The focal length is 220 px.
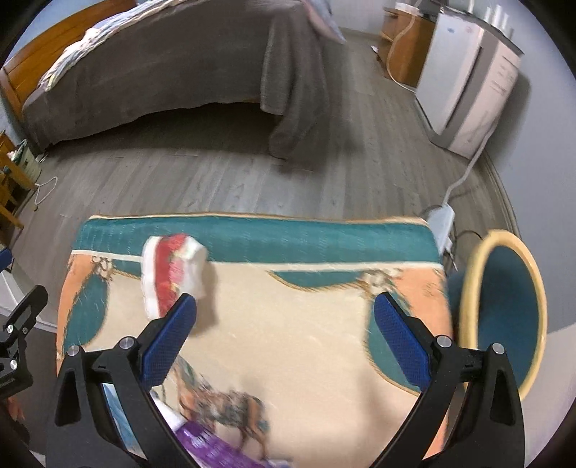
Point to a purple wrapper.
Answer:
[212, 448]

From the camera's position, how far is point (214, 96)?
506mm

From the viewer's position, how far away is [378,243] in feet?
0.719

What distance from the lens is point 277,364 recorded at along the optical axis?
0.179 metres

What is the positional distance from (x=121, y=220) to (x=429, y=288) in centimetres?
39.2

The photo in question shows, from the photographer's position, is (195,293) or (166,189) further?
(166,189)

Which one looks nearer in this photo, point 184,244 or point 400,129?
point 184,244

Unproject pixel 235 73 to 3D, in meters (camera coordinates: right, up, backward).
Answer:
(-0.124, 0.407, -0.436)

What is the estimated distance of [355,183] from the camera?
57.5 cm

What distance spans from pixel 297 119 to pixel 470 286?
1.850ft

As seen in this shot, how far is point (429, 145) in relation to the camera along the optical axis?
0.685 meters

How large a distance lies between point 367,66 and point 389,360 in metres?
1.624

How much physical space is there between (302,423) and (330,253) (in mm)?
173

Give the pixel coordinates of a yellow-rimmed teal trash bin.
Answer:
(504, 309)

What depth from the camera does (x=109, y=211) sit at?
537mm

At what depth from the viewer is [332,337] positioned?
18.8 cm

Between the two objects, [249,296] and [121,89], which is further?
[121,89]

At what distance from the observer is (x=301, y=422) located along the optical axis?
151mm

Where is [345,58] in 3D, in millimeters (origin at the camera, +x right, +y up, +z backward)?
(418, 1229, -1130)

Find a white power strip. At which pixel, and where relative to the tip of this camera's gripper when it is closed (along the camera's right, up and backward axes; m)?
(441, 219), offset (0.390, 0.077, -0.325)
